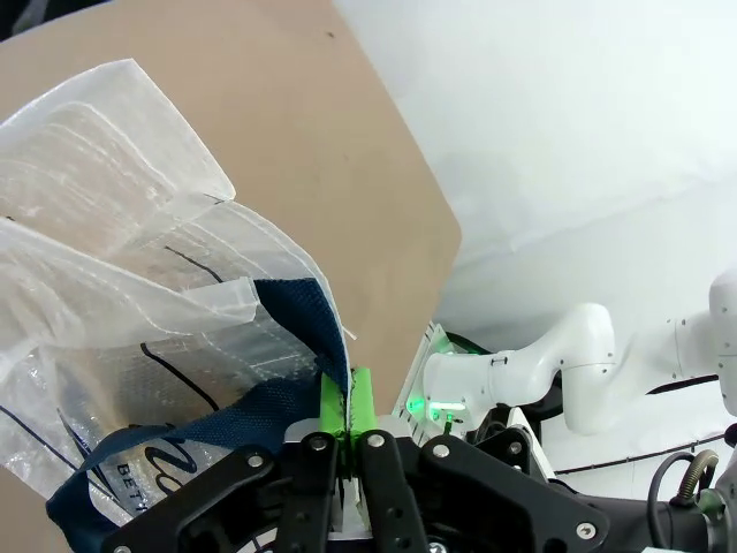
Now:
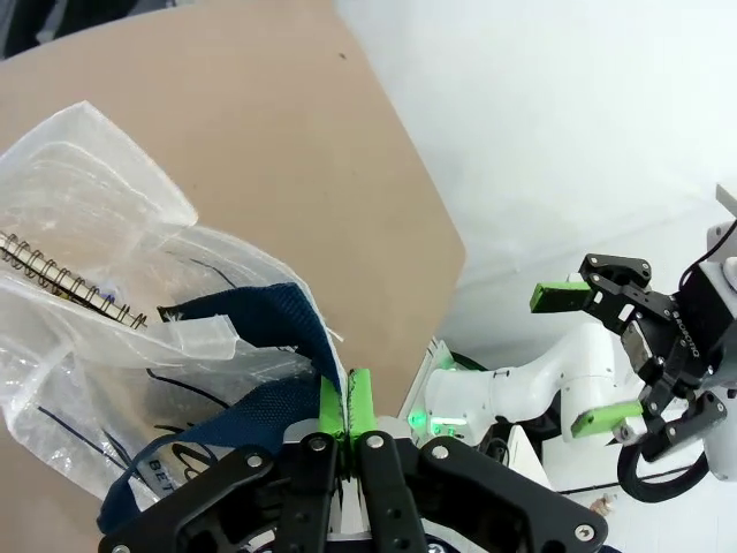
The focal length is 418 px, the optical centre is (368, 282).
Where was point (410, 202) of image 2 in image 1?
[405, 185]
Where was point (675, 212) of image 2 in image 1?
[673, 192]
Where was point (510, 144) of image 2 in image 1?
[505, 123]
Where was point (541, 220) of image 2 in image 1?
[537, 200]
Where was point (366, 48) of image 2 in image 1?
[357, 28]
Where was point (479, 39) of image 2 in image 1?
[473, 18]
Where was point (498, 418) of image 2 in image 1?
[497, 404]
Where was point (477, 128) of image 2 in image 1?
[471, 107]
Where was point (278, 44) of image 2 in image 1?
[265, 25]
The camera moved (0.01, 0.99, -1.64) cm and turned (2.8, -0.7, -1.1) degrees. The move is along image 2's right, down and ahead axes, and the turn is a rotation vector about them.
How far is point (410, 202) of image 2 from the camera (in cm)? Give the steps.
In image 1: (405, 185)
Lens distortion: small
Corrected for the turn = (405, 185) rotated by (-2.8, 0.7, 1.1) degrees = (411, 207)
Parallax in y = 207 - 202 = 5 px, too small to triangulate
Estimated depth ≈ 68.8 cm
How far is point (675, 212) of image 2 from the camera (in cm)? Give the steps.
In image 1: (673, 192)
Lens distortion: too large to triangulate
Estimated depth ≈ 107.4 cm
